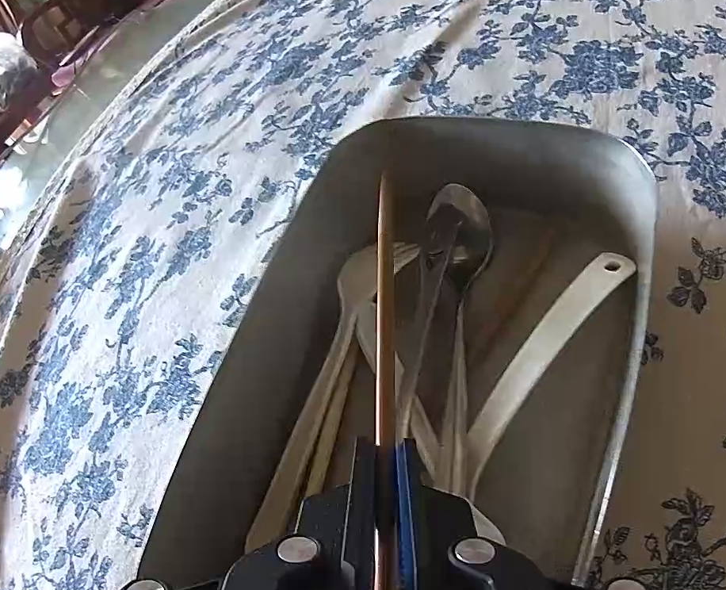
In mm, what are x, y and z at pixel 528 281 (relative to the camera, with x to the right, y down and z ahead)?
(66, -6, 187)

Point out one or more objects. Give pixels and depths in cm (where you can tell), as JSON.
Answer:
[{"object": "chopstick", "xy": [382, 307], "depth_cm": 14.3}, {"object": "tray", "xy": [632, 354]}]

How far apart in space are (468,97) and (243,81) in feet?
0.664

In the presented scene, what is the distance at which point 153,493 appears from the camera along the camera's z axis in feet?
0.655

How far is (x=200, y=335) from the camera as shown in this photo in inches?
9.32

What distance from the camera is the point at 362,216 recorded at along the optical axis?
0.206m

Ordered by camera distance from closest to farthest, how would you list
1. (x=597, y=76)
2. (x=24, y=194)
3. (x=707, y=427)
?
(x=707, y=427), (x=597, y=76), (x=24, y=194)

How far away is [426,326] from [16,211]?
51.2 centimetres

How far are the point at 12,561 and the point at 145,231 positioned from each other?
23.4cm

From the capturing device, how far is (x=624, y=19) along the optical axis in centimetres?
26.4

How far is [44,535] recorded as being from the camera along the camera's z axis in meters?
0.209

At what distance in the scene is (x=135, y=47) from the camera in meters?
0.582

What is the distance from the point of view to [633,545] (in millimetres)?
126

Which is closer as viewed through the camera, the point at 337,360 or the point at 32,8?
the point at 337,360

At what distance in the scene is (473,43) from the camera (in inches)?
11.53

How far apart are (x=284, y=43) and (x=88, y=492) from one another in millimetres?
373

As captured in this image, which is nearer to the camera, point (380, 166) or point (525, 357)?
point (525, 357)

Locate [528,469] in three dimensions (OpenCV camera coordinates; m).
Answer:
(0.056, 0.059, 0.152)
